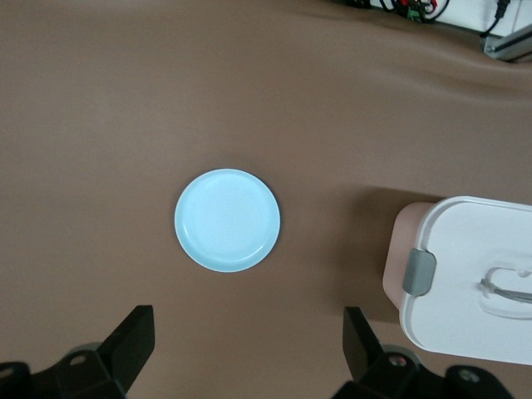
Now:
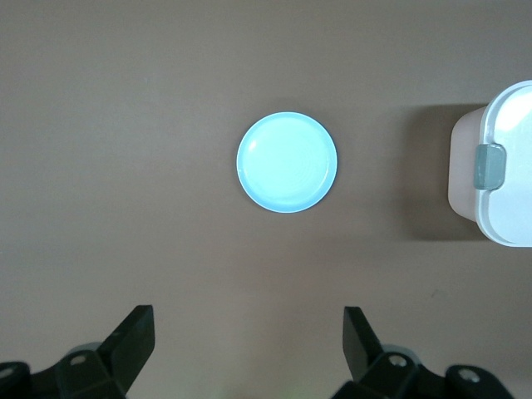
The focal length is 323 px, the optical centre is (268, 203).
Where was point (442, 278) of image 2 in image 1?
hidden
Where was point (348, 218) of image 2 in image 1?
[283, 284]
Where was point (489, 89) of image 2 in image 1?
[437, 181]
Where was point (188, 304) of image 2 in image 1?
hidden
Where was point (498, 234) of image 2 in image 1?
[415, 337]
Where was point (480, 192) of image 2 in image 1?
[407, 295]
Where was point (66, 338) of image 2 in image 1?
out of view
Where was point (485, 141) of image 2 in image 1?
[418, 247]
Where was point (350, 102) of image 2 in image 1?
[303, 169]
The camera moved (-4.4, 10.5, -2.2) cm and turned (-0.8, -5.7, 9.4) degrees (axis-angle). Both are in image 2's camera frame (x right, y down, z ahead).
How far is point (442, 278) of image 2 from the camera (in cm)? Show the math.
Match in image 1: hidden, so can't triangulate
Depth by eye ≈ 64.0 cm
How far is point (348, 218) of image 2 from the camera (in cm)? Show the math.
Match in image 1: (283, 284)
Lens distortion: small
Corrected for the turn = (283, 284) rotated by (0.8, 5.7, -9.4) degrees = (328, 274)
Shift in y = 274 − 218 = 56 px
Pixels from centre = 274 − 203 = 71 px
Depth = (focal length × move down − pixels from centre × move ahead) ÷ shift = (323 × 10.5 − 71 × (-2.2)) ÷ 56 = (3391.5 − (-156.2)) ÷ 56 = 3547.7 ÷ 56 = 63.4 cm
